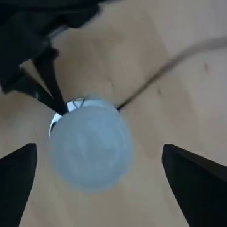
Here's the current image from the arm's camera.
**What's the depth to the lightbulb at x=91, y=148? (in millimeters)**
roughly 125 millimeters

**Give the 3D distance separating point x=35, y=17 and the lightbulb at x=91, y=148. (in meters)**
roughly 0.101 meters

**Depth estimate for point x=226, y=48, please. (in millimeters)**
roughly 311 millimeters

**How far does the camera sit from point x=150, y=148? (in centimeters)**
roughly 29.5 centimeters

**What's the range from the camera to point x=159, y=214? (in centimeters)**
roughly 29.4 centimeters

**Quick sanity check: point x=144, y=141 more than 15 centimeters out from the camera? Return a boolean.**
true

